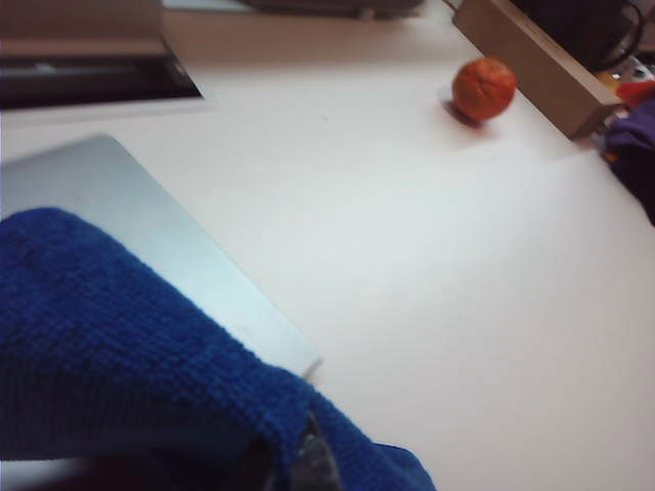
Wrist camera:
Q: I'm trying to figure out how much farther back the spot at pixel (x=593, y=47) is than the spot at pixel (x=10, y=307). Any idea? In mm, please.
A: 667 millimetres
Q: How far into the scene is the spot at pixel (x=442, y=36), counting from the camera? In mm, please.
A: 795 millimetres
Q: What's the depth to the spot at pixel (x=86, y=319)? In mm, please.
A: 108 millimetres
